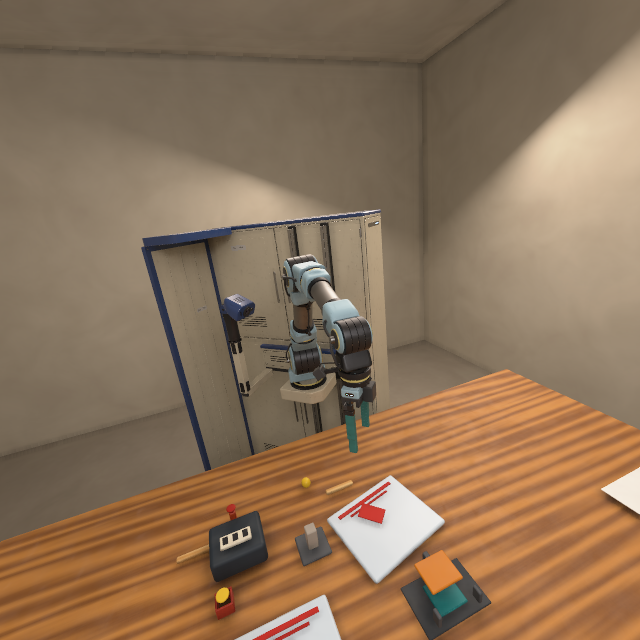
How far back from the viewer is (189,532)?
80.2 centimetres

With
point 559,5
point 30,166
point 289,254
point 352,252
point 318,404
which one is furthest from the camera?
point 30,166

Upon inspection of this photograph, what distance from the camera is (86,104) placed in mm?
2060

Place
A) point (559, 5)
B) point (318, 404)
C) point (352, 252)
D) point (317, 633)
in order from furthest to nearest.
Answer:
point (559, 5) → point (318, 404) → point (352, 252) → point (317, 633)

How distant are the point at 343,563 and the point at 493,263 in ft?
8.01

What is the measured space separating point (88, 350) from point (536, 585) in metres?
2.86

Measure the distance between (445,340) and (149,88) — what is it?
3.20 metres

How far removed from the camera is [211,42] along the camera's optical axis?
2067 millimetres

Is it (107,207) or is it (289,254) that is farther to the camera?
(107,207)

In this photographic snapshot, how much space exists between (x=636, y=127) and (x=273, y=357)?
2094 mm

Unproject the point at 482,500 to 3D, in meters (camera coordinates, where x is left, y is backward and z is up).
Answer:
(-0.406, -0.794, -0.451)

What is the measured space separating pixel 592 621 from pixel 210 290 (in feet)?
4.93

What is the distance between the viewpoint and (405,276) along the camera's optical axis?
3.26m

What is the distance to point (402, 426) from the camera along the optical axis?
1091 millimetres

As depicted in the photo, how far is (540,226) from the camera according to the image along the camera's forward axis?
2.10 meters

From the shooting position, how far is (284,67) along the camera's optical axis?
2.40 metres

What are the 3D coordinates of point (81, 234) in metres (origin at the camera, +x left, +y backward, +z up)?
(1.676, -2.230, 0.601)

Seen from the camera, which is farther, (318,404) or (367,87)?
(367,87)

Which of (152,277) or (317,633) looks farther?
(152,277)

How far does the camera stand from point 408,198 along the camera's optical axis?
304.3 cm

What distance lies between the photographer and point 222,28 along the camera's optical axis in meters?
1.93

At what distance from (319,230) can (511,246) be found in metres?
1.80

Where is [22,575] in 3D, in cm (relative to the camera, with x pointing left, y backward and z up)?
(69.8, -74.5, -60.0)
